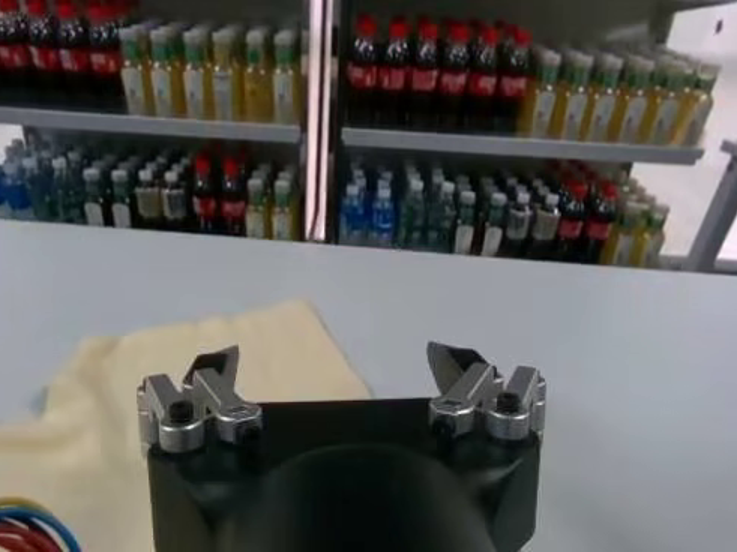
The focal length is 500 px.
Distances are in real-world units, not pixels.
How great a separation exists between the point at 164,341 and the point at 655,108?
1.285 metres

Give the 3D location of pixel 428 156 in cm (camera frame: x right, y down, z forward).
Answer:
(17.2, -34.5, 145.7)

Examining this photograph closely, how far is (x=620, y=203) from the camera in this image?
4.294ft

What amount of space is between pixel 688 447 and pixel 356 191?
3.586 ft

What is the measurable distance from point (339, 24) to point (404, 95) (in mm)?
228

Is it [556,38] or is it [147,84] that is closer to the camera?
[147,84]

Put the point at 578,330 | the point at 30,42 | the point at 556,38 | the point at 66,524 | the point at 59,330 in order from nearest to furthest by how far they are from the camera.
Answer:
the point at 66,524
the point at 59,330
the point at 578,330
the point at 30,42
the point at 556,38

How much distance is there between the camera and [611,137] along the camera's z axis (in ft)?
4.085

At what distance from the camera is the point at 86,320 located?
1.101 ft

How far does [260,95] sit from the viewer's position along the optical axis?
1.203m

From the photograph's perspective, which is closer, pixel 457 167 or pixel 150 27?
pixel 150 27

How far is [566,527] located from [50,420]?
0.266 m

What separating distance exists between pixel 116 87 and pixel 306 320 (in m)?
1.126

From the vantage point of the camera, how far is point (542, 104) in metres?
1.203

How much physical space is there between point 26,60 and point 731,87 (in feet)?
5.763

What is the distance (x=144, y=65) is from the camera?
45.84 inches

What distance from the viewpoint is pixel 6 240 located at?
42.6cm

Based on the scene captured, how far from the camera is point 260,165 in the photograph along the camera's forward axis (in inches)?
54.36

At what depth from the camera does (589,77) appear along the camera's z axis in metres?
1.193

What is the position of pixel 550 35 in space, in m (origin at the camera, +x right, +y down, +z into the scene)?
(0.511, -0.680, 1.430)

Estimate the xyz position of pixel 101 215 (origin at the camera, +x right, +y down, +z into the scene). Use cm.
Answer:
(-72.5, -16.4, 131.4)

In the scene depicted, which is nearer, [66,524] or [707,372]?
[66,524]

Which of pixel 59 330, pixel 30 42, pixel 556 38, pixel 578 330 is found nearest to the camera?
pixel 59 330
